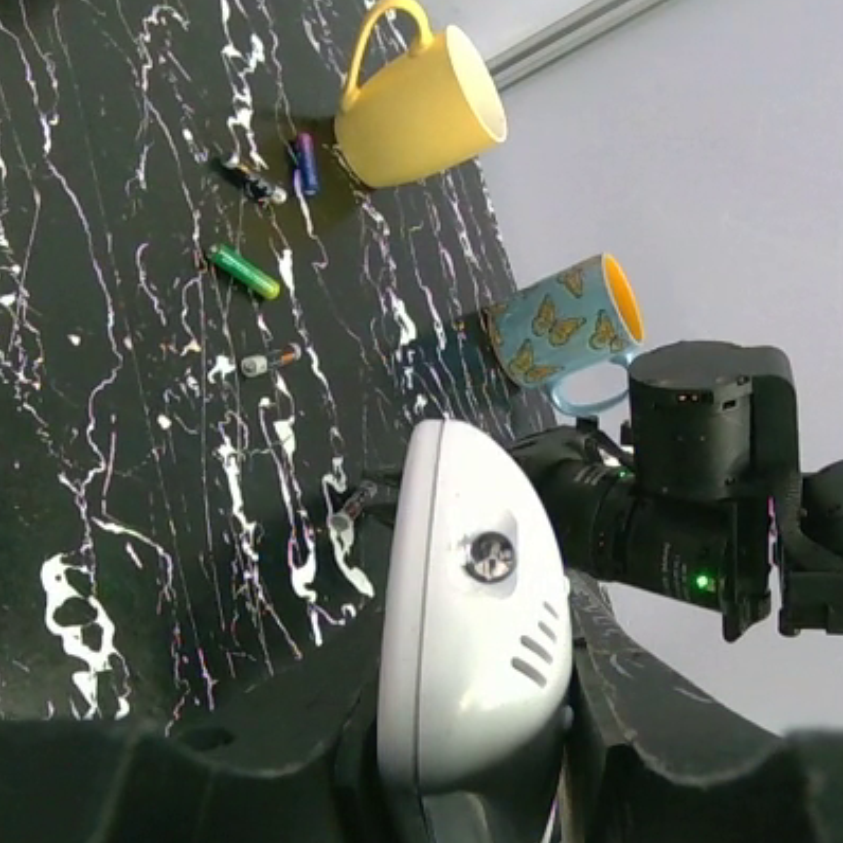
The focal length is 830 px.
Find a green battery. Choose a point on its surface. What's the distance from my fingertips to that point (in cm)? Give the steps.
Where the fingertips would meet: at (488, 589), depth ≈ 14.9 cm
Green battery: at (238, 267), depth ≈ 42.0 cm
Ahead = object depth - fingertip depth = 42.0 - 14.9 = 27.1 cm
Right of the fingertips ≈ -13.1 cm
Down from the fingertips ≈ -12.9 cm
Total distance = √(ahead² + right² + down²) = √(27.1² + (-13.1)² + (-12.9)²) = 32.7 cm
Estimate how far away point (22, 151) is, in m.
0.329
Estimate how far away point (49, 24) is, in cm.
36.5
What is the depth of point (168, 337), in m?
0.373
